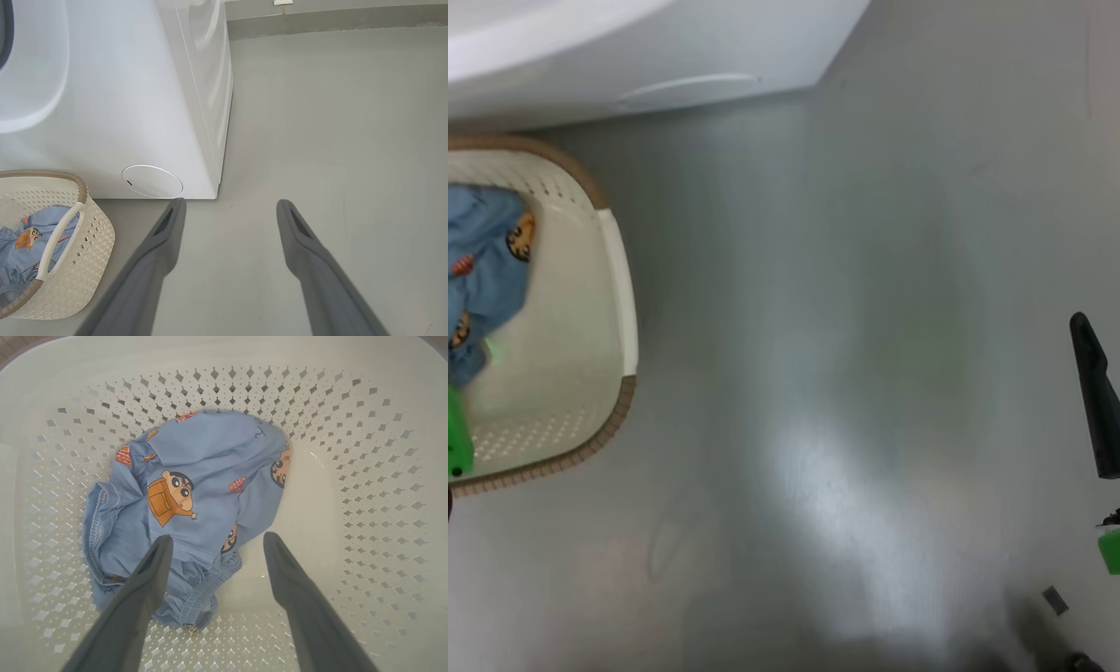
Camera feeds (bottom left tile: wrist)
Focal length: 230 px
> What's the depth of the light blue garment seen at (206,457) in this frame?
About 20.3 cm.
> What's the depth of the basket seen at (347,429) in this frame?
About 18.7 cm.
> What's the depth of the point at (366,377) in this frame?
About 14.1 cm.
